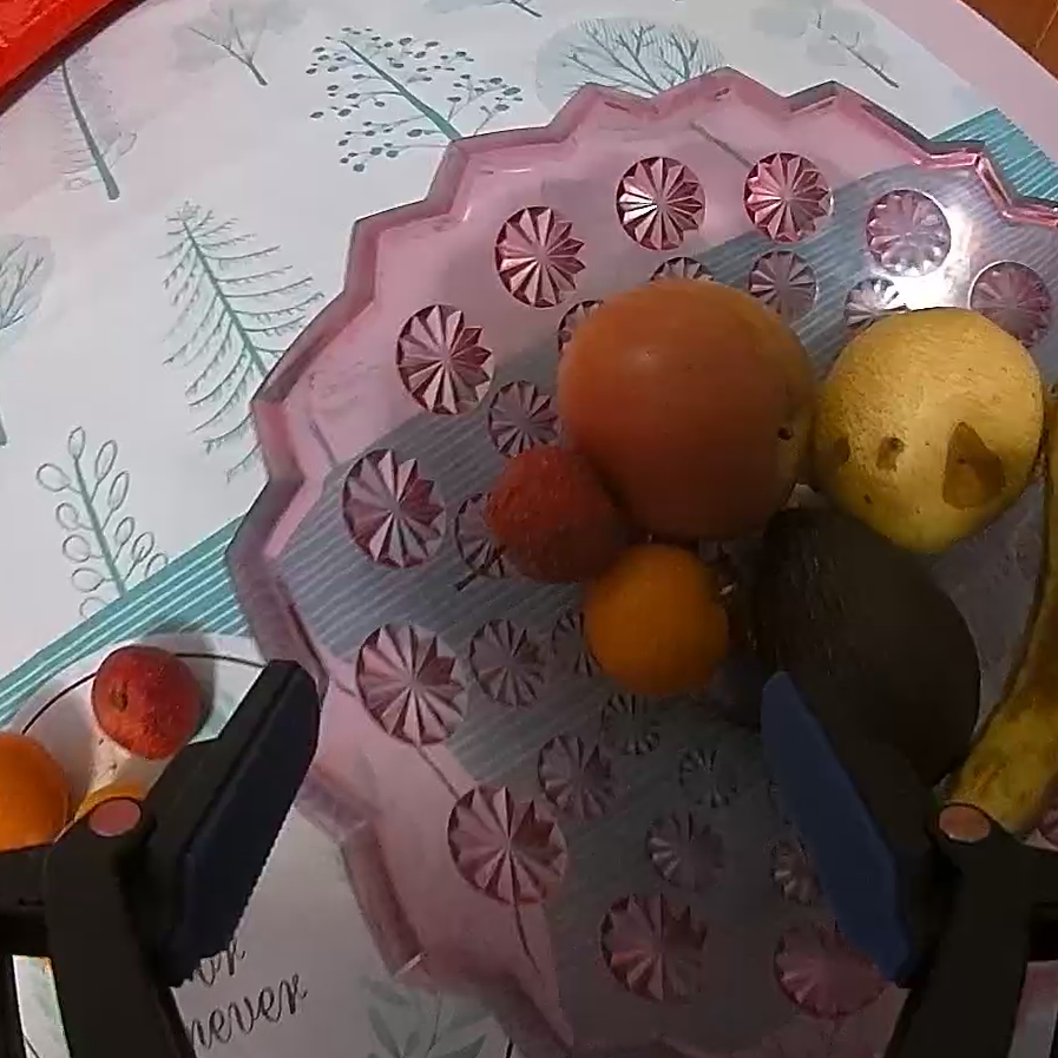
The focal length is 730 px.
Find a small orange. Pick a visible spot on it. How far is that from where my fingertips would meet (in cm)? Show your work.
Where the fingertips would meet: pixel (529, 676), depth ≈ 13.1 cm
Small orange: pixel (651, 618), depth ≈ 17.0 cm
Forward = object depth - fingertip depth = 17.0 - 13.1 = 3.9 cm
Right of the fingertips ≈ 2.9 cm
Down from the fingertips ≈ -0.3 cm
Distance = √(forward² + right² + down²) = √(3.9² + 2.9² + (-0.3)²) = 4.9 cm
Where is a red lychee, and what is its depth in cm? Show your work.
Pixel: (552, 514)
Edge pixels: (515, 458), (593, 579)
Size in the image = √((593 - 515)² + (579 - 458)²) = 144 px
Real size ≈ 3.5 cm
Depth = focal length · real size / size in the image = 730 · 3.5 / 144 = 17.7 cm
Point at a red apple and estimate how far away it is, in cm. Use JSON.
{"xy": [684, 405], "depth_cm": 16.5}
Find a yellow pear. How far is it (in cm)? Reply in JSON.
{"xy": [926, 424], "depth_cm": 16.3}
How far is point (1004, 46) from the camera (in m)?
0.322
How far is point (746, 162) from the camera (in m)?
0.207
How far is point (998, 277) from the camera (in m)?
0.198
